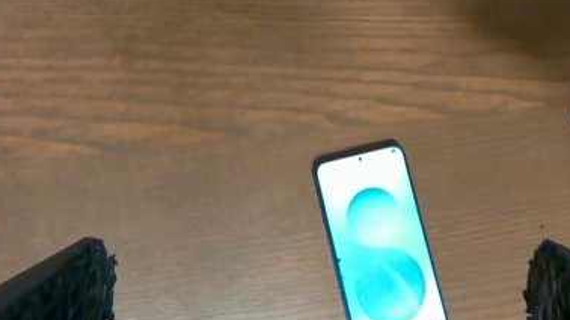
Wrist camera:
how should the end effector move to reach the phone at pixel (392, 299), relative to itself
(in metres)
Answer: 0.051 metres right, 0.225 metres down, 0.189 metres forward
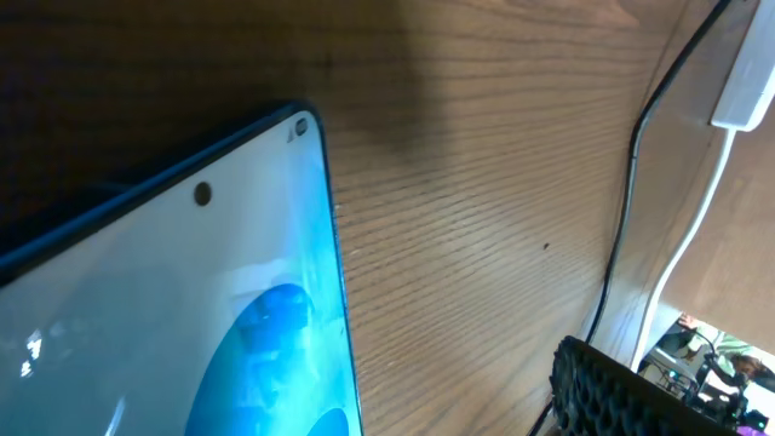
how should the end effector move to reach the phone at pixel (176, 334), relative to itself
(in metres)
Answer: 0.038 metres left, 0.022 metres up, 0.017 metres back
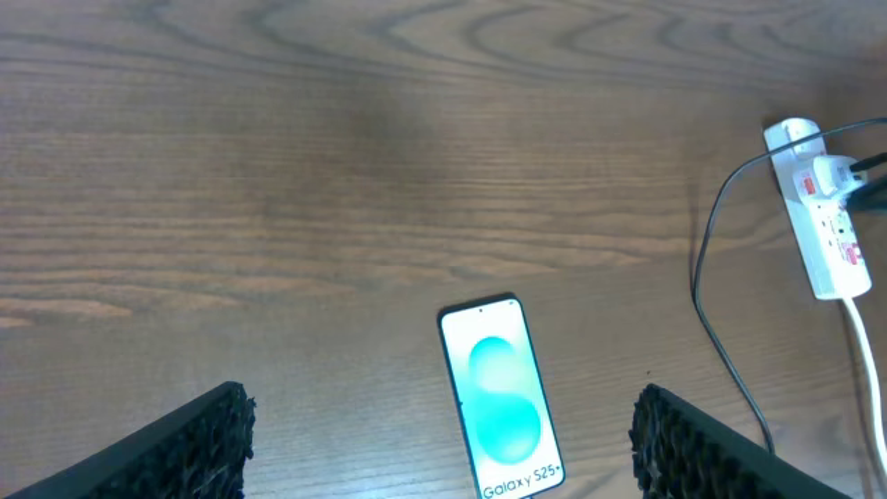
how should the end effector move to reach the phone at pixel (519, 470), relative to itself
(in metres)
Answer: 0.058 metres right, 0.245 metres down, 0.175 metres forward
